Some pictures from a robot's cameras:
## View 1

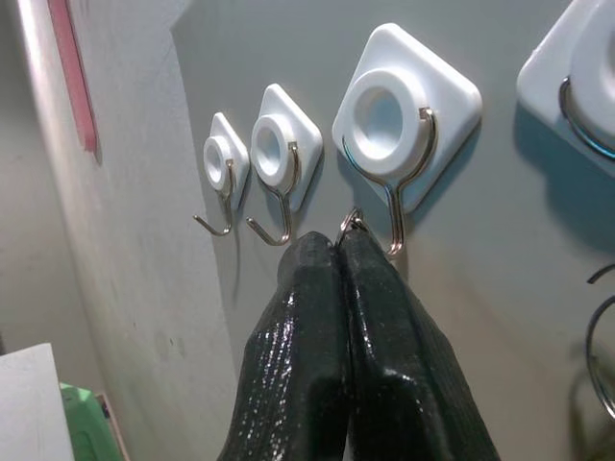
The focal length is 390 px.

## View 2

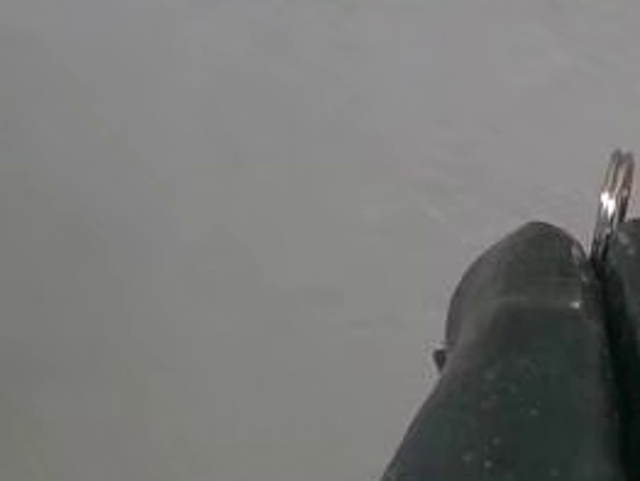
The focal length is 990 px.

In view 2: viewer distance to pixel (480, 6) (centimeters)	38
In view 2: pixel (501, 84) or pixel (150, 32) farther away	pixel (150, 32)
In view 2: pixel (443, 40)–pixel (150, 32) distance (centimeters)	16
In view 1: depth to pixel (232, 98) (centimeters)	19
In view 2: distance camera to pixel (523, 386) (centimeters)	7
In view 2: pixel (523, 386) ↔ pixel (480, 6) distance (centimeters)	34
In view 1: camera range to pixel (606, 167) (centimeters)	7
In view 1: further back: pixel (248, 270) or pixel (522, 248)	pixel (248, 270)
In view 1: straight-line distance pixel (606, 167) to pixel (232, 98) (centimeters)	16
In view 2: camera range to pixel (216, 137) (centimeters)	49
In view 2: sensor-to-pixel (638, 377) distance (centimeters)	7
